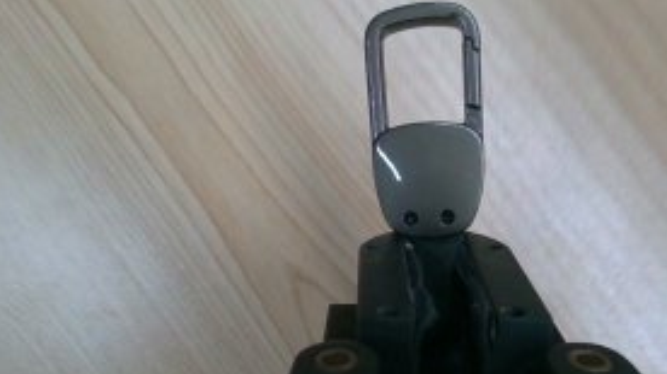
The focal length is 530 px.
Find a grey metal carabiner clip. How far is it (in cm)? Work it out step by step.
Location: (426, 155)
Edge pixels: (421, 3), (430, 235)
Size in pixels = √((430 − 421)² + (235 − 3)²) = 232 px
Actual size ≈ 3.5 cm
Distance from the camera = focal length × actual size / size in pixels = 530 × 3.5 / 232 = 8.0 cm
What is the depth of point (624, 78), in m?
0.161
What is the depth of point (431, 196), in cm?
8.2
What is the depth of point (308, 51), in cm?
16.0
